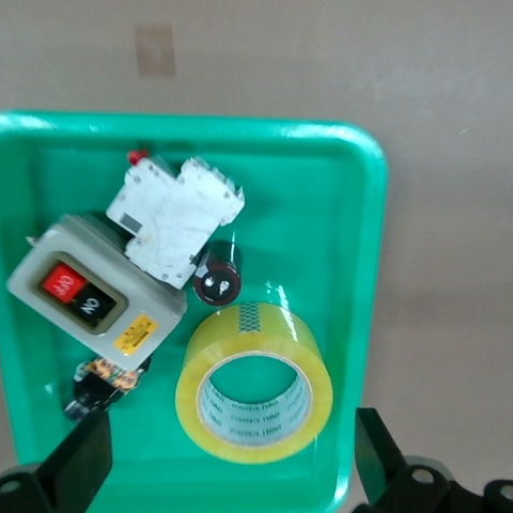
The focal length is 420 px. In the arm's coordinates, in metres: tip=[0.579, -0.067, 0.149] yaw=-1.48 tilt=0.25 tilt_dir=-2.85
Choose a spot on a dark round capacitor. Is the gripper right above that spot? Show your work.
Dark round capacitor: at (218, 273)
Going straight down, the gripper lands at: (235, 304)
Gap right in the image ≈ -0.010 m
Gap up in the image ≈ 0.022 m
Image right, in the arm's axes = (cos(yaw), sin(yaw)) = (cos(-1.48), sin(-1.48)) = (0.091, -0.996)
Image up, in the arm's axes = (-sin(yaw), cos(yaw)) = (0.996, 0.091)
Move = gap right · image right + gap up · image up = -0.010 · (0.091, -0.996) + 0.022 · (0.996, 0.091) = (0.021, 0.012) m
Goal = tip + move = (0.579, -0.067) + (0.021, 0.012) = (0.600, -0.055) m
Length of the move = √(0.021² + 0.012²) = 0.024 m
Lined up (within 0.02 m)? 0.024 ≥ 0.02, so no
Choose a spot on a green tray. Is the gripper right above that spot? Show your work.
Green tray: at (306, 232)
Going straight down, the gripper lands at: (235, 304)
Gap right in the image ≈ 0.052 m
Gap up in the image ≈ 0.032 m
Image right, in the arm's axes = (cos(yaw), sin(yaw)) = (cos(-1.48), sin(-1.48)) = (0.091, -0.996)
Image up, in the arm's axes = (-sin(yaw), cos(yaw)) = (0.996, 0.091)
Move = gap right · image right + gap up · image up = 0.052 · (0.091, -0.996) + 0.032 · (0.996, 0.091) = (0.037, -0.049) m
Goal = tip + move = (0.579, -0.067) + (0.037, -0.049) = (0.616, -0.116) m
Length of the move = √(0.037² + (-0.049)²) = 0.061 m
Lined up (within 0.02 m)? 0.061 ≥ 0.02, so no
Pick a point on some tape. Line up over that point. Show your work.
Tape: at (265, 432)
Going straight down, the gripper lands at: (235, 304)
Gap right in the image ≈ 0.018 m
Gap up in the image ≈ -0.116 m
Image right, in the arm's axes = (cos(yaw), sin(yaw)) = (cos(-1.48), sin(-1.48)) = (0.091, -0.996)
Image up, in the arm's axes = (-sin(yaw), cos(yaw)) = (0.996, 0.091)
Move = gap right · image right + gap up · image up = 0.018 · (0.091, -0.996) + (-0.116) · (0.996, 0.091) = (-0.114, -0.028) m
Goal = tip + move = (0.579, -0.067) + (-0.114, -0.028) = (0.465, -0.095) m
Length of the move = √((-0.114)² + (-0.028)²) = 0.117 m
Lined up to begin with (within 0.02 m)? 0.117 ≥ 0.02, so no
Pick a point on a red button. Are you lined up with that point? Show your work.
Red button: at (63, 283)
Going straight down, the gripper lands at: (235, 304)
Gap right in the image ≈ -0.103 m
Gap up in the image ≈ 0.020 m
Image right, in the arm's axes = (cos(yaw), sin(yaw)) = (cos(-1.48), sin(-1.48)) = (0.091, -0.996)
Image up, in the arm's axes = (-sin(yaw), cos(yaw)) = (0.996, 0.091)
Move = gap right · image right + gap up · image up = -0.103 · (0.091, -0.996) + 0.020 · (0.996, 0.091) = (0.011, 0.104) m
Goal = tip + move = (0.579, -0.067) + (0.011, 0.104) = (0.590, 0.037) m
Length of the move = √(0.011² + 0.104²) = 0.105 m
Lined up (within 0.02 m)? 0.105 ≥ 0.02, so no
